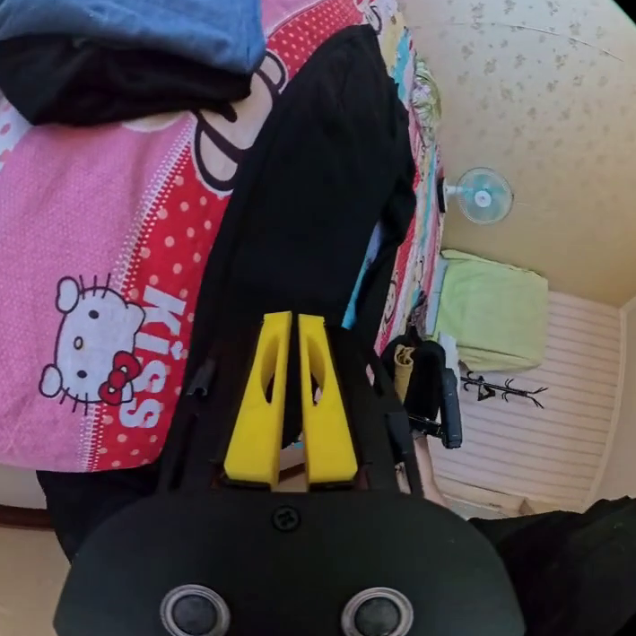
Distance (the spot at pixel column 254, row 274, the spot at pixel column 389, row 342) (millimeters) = 745
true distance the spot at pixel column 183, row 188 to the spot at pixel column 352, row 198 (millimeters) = 289
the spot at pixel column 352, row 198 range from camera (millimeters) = 400
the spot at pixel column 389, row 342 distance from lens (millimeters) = 920
